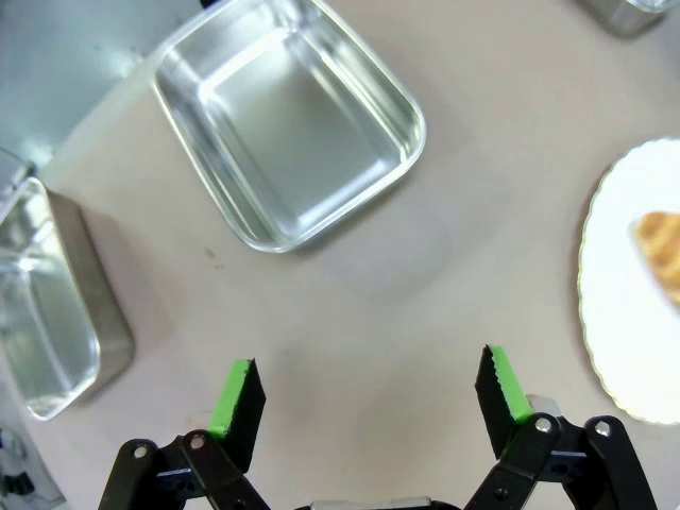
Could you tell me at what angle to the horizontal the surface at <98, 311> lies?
~79 deg
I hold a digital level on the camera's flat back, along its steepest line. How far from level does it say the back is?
~10 deg
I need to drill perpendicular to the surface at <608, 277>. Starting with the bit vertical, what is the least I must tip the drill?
~7 deg
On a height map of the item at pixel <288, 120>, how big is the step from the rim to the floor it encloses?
~5.3 cm
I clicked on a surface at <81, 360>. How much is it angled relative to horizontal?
~4 deg
